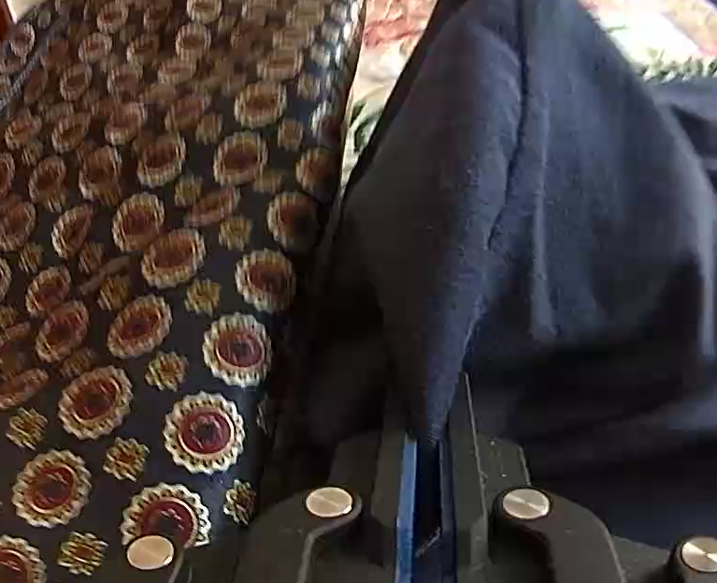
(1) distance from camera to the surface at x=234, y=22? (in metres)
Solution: Estimated at 0.188 m.
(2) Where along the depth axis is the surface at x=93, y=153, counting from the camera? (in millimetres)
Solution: That's 158 mm.
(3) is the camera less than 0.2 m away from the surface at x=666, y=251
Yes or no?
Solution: yes
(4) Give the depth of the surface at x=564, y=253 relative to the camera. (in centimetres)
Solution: Approximately 12.1 cm.
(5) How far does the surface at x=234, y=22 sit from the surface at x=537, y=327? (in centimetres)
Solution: Best guess: 14.9 cm.
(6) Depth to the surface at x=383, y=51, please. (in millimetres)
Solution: The depth is 845 mm.
